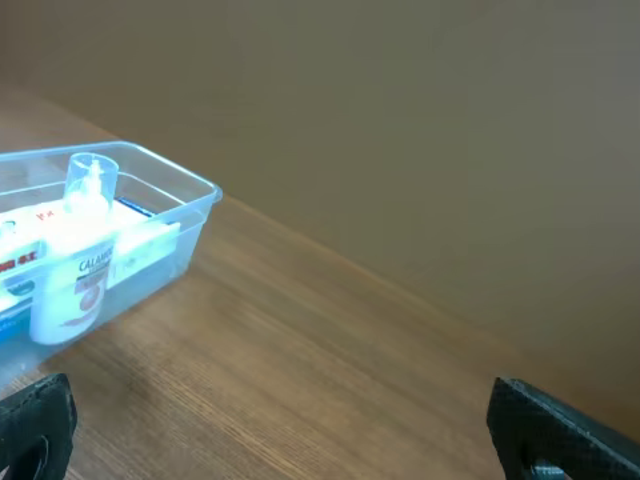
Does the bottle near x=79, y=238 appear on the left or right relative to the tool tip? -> left
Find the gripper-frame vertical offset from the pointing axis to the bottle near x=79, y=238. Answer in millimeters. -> down: 53 mm
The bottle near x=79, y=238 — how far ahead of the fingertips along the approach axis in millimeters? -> 199 mm
